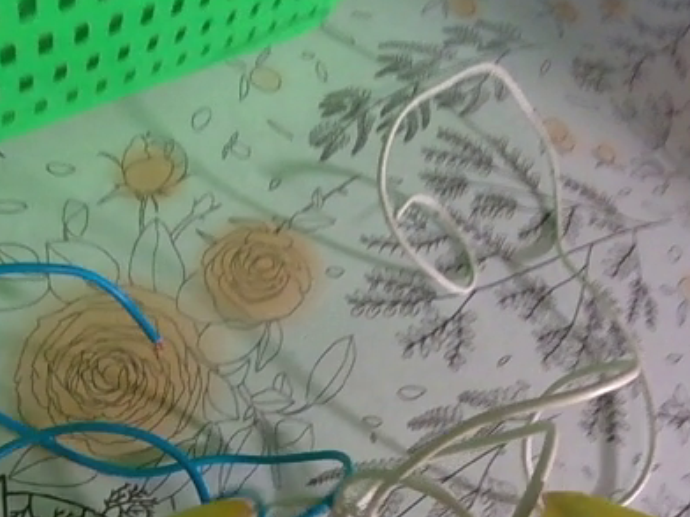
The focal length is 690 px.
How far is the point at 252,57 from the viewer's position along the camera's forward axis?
0.690 feet

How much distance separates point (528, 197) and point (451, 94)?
1.72 inches

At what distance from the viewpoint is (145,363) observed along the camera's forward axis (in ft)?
0.505

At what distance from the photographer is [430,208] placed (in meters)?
0.199

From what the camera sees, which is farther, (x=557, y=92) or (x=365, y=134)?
(x=557, y=92)

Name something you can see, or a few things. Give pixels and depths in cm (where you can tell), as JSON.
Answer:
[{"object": "blue cable", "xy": [34, 268]}, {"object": "green basket", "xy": [81, 0], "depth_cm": 13.0}, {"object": "cream-white cable", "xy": [493, 69]}]

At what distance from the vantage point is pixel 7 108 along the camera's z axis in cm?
14.9

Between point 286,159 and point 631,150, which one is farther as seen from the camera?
point 631,150

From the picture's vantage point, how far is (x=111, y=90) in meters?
0.168

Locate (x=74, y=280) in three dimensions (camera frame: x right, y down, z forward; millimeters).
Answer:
(-61, 5, 159)

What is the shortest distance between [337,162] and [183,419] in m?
0.085

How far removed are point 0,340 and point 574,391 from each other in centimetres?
13.9

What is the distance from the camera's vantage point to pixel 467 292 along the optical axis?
0.618 ft

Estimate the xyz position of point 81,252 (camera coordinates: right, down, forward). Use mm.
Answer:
(-61, -1, 163)

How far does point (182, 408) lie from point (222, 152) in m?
0.072

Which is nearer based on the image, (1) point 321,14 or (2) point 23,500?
(2) point 23,500

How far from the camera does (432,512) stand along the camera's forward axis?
0.508 ft

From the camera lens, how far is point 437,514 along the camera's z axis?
155mm
